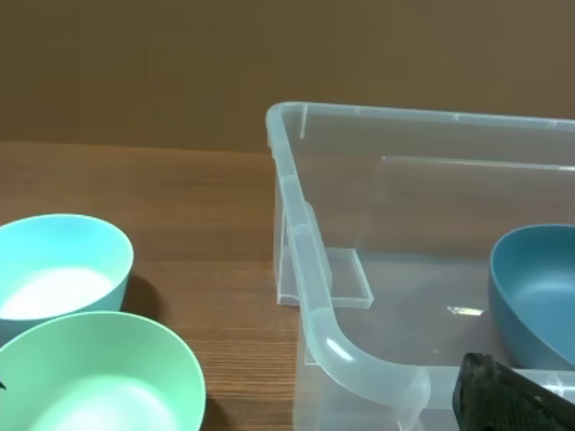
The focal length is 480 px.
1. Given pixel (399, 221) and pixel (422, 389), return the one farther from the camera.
Pixel (399, 221) is further.
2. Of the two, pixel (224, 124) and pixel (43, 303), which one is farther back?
Pixel (224, 124) is further.
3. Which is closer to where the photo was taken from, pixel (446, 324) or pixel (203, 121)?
That's pixel (446, 324).
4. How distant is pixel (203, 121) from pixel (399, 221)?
Around 28.5 centimetres, point to point.
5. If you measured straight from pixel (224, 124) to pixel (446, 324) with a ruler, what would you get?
Roughly 35.5 centimetres.
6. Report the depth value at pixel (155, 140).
It's 59.5 centimetres away.
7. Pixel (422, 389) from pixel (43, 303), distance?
My estimate is 29.4 centimetres.
